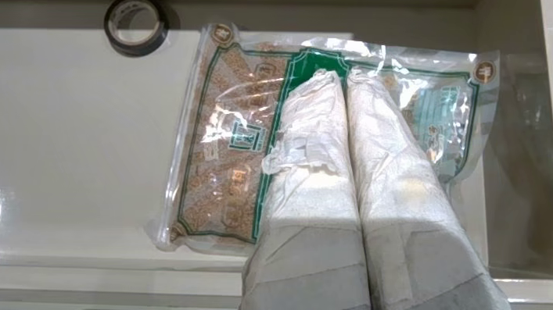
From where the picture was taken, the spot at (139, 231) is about 19.6 inches away.
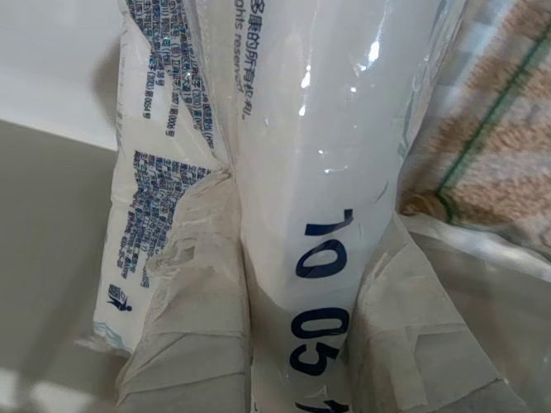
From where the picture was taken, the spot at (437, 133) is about 9.2 inches away.
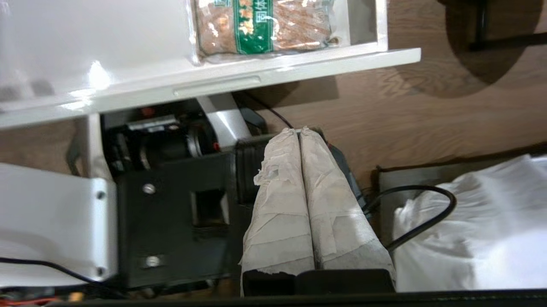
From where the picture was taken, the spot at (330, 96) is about 37.9 inches away.
